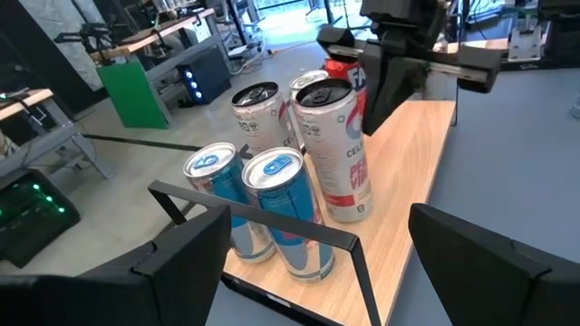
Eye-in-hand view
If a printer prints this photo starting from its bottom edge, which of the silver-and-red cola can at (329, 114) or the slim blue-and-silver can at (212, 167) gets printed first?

the slim blue-and-silver can

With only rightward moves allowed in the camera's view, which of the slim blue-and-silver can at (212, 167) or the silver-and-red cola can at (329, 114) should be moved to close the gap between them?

the slim blue-and-silver can

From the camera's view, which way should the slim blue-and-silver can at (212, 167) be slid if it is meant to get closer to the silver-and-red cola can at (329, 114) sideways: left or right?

right

